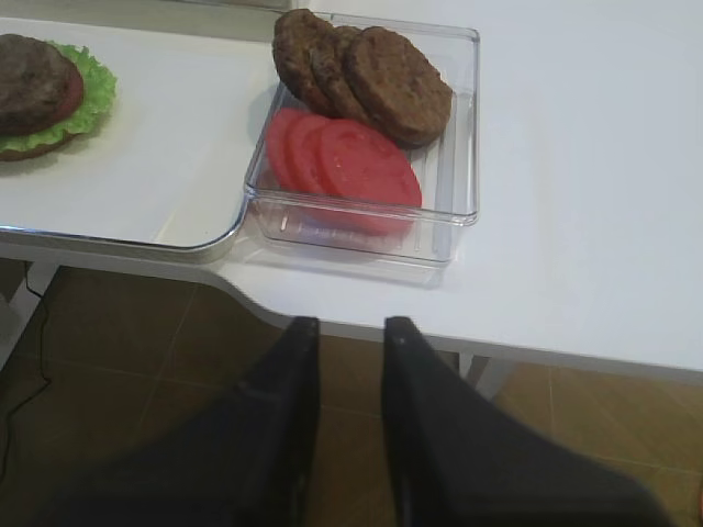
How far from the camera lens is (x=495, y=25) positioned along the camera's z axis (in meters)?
0.508

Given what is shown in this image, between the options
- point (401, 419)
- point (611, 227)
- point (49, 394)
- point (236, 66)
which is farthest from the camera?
point (49, 394)

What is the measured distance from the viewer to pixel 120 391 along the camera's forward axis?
3.828 ft

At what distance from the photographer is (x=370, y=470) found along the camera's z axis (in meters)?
1.125

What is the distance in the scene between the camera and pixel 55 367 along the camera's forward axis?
119.8cm

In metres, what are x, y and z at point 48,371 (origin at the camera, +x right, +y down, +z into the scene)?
(-0.673, 0.275, 1.192)

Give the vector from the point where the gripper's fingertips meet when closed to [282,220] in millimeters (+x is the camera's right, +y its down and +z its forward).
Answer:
(-43, -41, 204)

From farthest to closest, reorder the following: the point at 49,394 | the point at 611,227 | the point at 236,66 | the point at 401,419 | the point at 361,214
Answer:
the point at 49,394
the point at 236,66
the point at 611,227
the point at 361,214
the point at 401,419

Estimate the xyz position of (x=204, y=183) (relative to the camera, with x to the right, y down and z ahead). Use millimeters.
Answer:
(-101, -43, 364)

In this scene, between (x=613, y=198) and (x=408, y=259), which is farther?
(x=613, y=198)

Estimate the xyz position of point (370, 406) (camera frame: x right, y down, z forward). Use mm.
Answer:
(36, 359, 1206)

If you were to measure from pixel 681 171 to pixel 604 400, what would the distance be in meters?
0.932

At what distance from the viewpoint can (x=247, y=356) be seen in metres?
1.227

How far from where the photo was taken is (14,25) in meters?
0.468

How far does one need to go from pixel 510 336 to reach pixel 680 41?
1.258 ft

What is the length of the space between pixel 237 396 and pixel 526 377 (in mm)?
1228

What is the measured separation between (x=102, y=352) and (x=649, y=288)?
1.182 meters

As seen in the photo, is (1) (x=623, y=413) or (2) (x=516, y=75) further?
(1) (x=623, y=413)

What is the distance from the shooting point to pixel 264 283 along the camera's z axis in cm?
32.1

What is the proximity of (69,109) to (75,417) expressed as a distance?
0.968m

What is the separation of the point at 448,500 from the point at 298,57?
34.3 cm

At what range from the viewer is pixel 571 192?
0.380 meters

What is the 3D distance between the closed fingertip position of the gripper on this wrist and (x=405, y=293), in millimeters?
202

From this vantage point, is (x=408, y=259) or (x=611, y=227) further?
(x=611, y=227)

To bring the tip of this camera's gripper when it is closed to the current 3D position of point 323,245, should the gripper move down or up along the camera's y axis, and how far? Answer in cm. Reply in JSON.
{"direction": "up", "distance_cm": 2.6}

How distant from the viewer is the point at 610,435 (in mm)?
1139

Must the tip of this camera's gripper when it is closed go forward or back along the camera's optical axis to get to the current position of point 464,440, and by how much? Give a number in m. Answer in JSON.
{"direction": "back", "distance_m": 0.055}
